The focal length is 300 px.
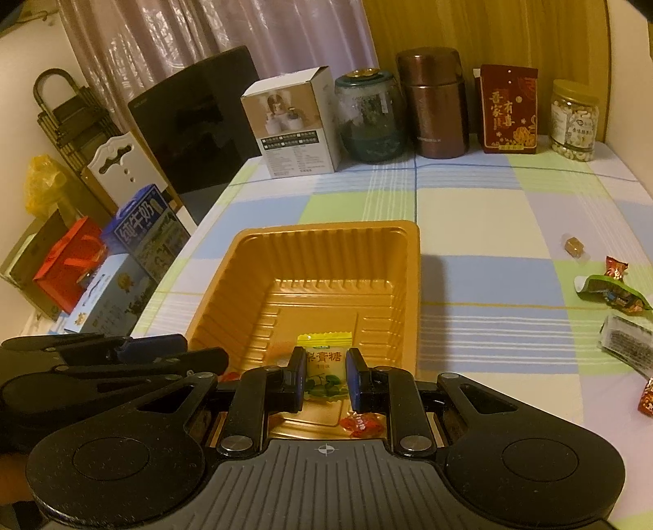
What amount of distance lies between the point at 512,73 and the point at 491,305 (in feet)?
1.254

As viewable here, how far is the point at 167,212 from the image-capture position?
863 mm

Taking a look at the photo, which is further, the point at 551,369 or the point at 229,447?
the point at 551,369

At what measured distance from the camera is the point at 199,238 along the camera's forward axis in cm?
51.0

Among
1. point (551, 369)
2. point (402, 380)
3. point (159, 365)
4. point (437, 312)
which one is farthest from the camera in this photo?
point (437, 312)

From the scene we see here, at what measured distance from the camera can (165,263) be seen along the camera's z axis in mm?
863

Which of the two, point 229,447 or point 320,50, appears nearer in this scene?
point 229,447

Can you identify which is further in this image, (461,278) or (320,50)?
(320,50)

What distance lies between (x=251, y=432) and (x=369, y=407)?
46 millimetres

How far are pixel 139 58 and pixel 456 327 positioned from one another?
6.477 feet

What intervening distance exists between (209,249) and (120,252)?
1.565 feet

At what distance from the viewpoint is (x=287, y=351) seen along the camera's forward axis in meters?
0.313

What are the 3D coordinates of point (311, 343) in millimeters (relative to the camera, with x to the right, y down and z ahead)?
(-7, 30, 147)

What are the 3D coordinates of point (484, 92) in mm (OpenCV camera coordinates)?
(260, -309, 376)

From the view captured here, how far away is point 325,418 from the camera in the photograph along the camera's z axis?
0.254 m

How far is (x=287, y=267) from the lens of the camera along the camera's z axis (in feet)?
1.214

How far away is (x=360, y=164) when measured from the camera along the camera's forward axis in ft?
1.750

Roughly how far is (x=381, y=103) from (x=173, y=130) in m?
0.622

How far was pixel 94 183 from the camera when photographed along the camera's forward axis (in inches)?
38.56

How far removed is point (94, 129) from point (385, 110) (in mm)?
2086

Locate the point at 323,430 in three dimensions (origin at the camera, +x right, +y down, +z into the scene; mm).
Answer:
(-1, 131, 247)

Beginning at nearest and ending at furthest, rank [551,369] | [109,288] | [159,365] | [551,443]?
[551,443]
[159,365]
[551,369]
[109,288]

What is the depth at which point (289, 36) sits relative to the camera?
1.065 metres
